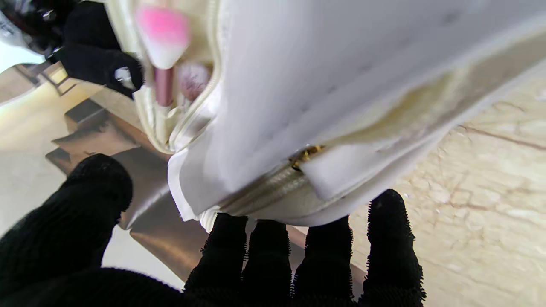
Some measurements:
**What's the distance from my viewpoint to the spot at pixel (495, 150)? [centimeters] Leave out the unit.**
16.3

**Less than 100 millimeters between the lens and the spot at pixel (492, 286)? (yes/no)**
no

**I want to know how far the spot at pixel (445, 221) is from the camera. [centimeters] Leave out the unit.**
23.9

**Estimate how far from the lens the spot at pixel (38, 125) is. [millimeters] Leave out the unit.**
709

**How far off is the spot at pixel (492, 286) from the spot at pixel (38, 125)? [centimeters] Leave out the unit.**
109.6

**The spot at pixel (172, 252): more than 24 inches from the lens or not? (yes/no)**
no

